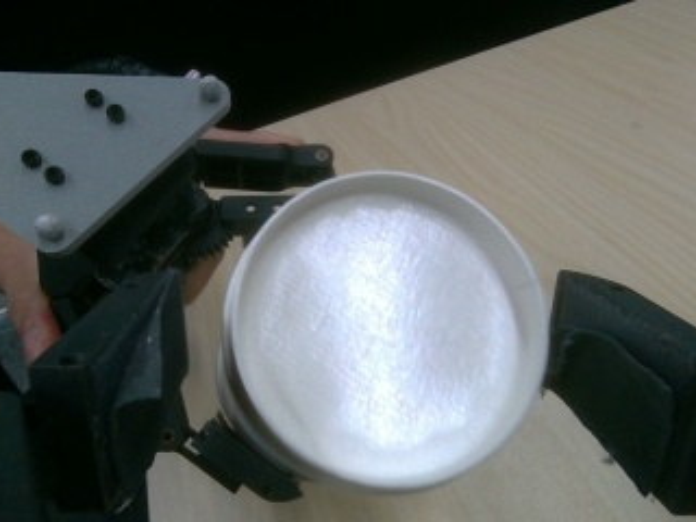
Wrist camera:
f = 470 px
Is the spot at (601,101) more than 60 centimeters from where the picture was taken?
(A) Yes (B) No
B
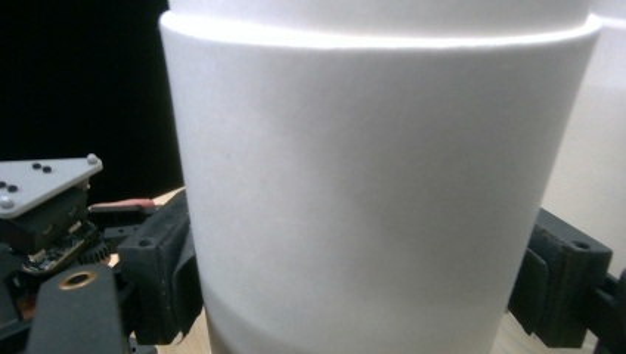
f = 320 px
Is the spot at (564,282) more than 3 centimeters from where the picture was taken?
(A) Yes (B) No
A
